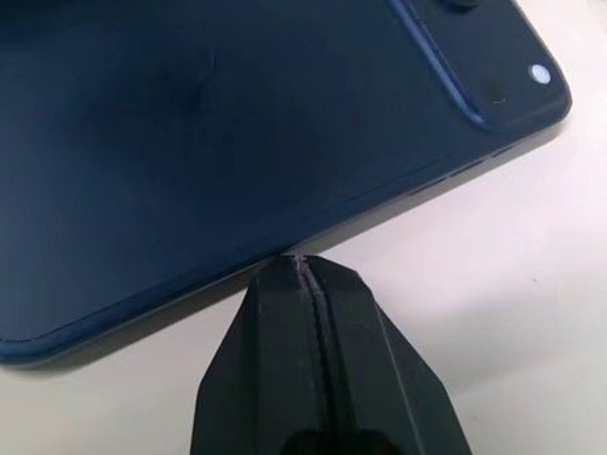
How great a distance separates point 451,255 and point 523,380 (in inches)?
1.25

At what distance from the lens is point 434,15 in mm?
139

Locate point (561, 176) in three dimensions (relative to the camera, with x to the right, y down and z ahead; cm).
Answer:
(6.9, -1.4, 14.8)

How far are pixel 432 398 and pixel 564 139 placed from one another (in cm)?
11.5

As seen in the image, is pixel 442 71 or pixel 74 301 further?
pixel 442 71

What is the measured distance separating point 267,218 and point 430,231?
44 millimetres

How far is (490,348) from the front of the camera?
4.71 inches

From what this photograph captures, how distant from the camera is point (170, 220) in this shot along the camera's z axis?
9.1cm

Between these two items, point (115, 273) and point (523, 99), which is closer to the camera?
point (115, 273)

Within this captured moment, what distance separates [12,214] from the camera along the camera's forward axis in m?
0.082

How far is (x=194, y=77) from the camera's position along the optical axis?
0.103 metres

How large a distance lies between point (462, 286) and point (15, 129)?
9.9cm

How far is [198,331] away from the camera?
94mm

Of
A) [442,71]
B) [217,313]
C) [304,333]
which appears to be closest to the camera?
[304,333]

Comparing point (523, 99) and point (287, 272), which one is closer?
point (287, 272)

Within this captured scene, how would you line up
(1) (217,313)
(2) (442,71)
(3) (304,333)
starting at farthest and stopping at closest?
(2) (442,71)
(1) (217,313)
(3) (304,333)

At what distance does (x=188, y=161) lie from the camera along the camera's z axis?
0.096 metres

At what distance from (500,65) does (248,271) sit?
0.293ft

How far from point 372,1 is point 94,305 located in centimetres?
10.0

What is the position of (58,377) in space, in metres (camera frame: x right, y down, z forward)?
(-0.041, 0.025, 0.083)

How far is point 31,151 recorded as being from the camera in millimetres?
87

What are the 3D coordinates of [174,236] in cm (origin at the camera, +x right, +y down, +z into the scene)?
(-2.3, 0.2, 9.0)

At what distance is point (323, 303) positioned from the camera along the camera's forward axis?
75mm
